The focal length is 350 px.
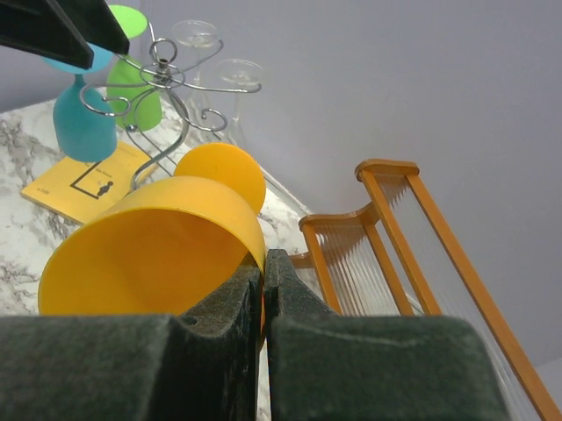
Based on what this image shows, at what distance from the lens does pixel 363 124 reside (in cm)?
65.5

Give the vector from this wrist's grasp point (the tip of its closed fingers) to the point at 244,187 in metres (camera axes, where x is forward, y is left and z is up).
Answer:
(0.126, 0.023, 0.038)

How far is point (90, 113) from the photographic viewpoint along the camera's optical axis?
1.501 ft

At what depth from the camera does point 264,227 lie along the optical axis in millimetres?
757

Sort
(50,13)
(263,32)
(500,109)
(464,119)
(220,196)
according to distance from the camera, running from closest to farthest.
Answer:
1. (220,196)
2. (50,13)
3. (500,109)
4. (464,119)
5. (263,32)

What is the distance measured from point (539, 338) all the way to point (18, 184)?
1.02 meters

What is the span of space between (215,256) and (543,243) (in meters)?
0.59

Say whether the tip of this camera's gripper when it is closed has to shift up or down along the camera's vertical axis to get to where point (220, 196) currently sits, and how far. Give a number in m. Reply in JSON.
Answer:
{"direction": "up", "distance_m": 0.025}

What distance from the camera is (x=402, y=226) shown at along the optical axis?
0.54 m

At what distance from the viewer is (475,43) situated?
486mm

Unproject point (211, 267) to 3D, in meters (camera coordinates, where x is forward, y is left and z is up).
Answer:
(0.185, 0.038, -0.030)

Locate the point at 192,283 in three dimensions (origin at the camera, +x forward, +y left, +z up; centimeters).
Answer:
(18.4, 4.8, -3.8)

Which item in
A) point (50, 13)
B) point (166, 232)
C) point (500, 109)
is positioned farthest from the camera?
point (500, 109)

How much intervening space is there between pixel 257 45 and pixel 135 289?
26.23 inches

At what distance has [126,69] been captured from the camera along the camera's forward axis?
49.6cm

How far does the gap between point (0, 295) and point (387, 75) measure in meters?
0.71

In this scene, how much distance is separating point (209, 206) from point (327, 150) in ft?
2.06

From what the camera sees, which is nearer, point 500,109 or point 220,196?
point 220,196

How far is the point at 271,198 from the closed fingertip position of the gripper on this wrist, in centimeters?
67.1

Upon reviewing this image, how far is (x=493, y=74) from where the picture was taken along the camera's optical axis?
1.611ft

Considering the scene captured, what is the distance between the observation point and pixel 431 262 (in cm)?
46.5

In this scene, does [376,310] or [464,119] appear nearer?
[464,119]

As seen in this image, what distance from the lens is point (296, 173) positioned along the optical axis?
2.686 feet

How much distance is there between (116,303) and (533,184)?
598 mm

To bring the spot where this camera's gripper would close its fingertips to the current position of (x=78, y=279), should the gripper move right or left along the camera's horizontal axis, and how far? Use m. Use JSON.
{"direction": "left", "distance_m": 0.075}

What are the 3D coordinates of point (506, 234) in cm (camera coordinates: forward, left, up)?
(58.9, -38.4, -3.9)
